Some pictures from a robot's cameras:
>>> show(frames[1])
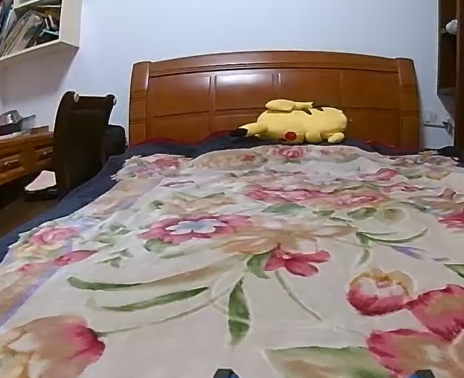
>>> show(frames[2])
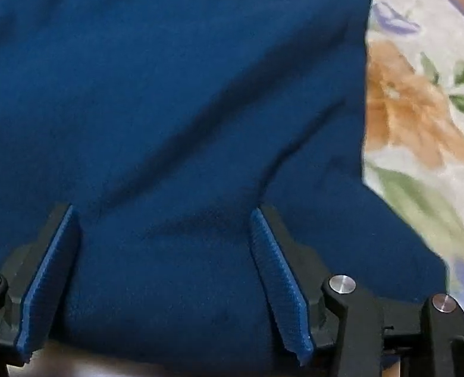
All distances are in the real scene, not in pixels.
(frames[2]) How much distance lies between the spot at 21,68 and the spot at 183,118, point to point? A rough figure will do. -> Approximately 0.1 meters
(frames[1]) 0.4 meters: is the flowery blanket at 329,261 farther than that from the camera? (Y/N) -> Y
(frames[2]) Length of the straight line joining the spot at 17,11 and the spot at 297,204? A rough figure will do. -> Approximately 0.2 meters
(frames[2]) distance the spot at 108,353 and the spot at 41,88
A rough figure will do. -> Approximately 0.1 meters
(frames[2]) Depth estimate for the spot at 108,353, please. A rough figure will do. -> Approximately 0.1 meters
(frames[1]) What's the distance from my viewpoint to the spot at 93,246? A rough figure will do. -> Approximately 0.7 meters
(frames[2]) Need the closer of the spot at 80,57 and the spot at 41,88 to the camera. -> The spot at 41,88
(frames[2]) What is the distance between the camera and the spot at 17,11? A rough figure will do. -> Approximately 0.2 meters
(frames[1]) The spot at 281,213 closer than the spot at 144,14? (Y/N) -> Y
